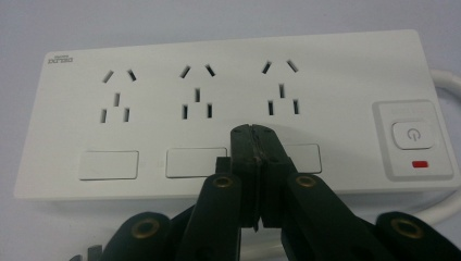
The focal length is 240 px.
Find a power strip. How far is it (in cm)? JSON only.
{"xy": [141, 106], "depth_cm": 12.5}
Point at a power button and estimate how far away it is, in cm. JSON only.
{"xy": [413, 134], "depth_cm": 10.9}
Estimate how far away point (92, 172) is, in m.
0.116
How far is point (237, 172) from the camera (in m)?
0.076
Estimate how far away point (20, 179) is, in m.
0.119
